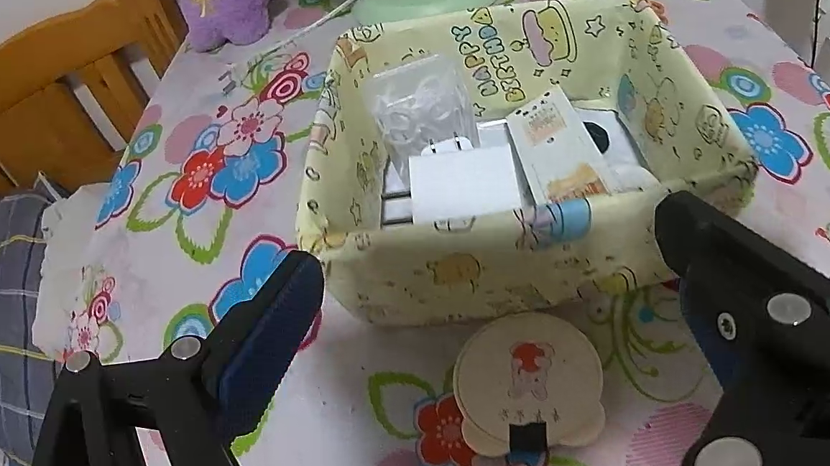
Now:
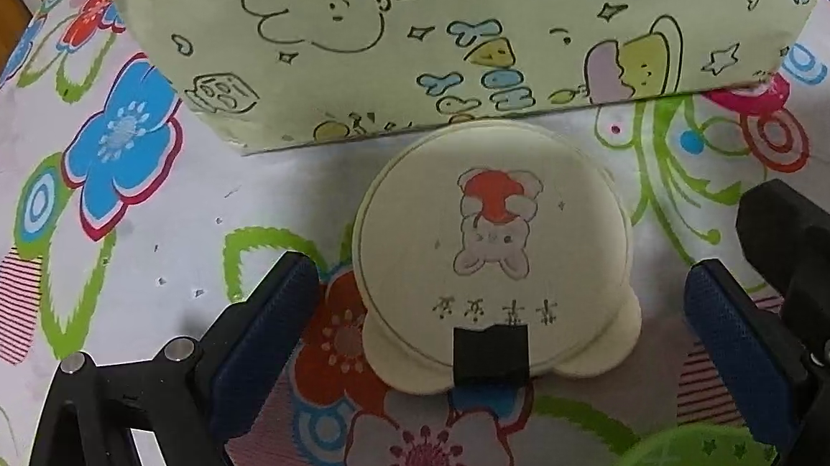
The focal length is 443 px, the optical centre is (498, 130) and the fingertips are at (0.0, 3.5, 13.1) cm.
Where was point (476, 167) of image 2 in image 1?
[518, 342]
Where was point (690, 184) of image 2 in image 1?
[641, 343]
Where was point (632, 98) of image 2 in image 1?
[608, 296]
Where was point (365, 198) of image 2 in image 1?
[458, 358]
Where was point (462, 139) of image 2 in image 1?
[509, 326]
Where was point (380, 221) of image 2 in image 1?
[467, 371]
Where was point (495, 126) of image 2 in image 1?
[527, 317]
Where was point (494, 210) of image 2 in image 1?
[528, 365]
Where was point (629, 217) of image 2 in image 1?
[602, 365]
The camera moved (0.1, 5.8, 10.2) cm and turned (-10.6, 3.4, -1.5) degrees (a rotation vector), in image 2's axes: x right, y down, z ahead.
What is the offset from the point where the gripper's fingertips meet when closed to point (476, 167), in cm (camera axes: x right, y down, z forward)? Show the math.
Same point in image 1: (518, 342)
Lens distortion: too large to triangulate
Depth by eye ≈ 12.3 cm
Right of the camera = (x − centre x) × depth / focal length = (476 − 498) × 12.3 / 443 = -0.6 cm
Down from the camera = (y − centre y) × depth / focal length = (167 − 130) × 12.3 / 443 = 1.0 cm
Offset = (right, down, depth) − fingertips = (-0.6, 1.0, 12.3) − (0.0, 3.5, 13.1) = (-0.6, -2.5, -0.8) cm
Between the fingers? no
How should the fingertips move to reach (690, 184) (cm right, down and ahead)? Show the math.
Same point in image 1: (641, 343)
Lens distortion: too large to triangulate
Depth by eye ≈ 12.7 cm
Right of the camera ≈ 6.0 cm
Down from the camera ≈ 1.7 cm
Offset = (right, down, depth) − fingertips = (6.0, 1.7, 12.7) − (0.0, 3.5, 13.1) = (6.0, -1.8, -0.4) cm
Between the fingers? no
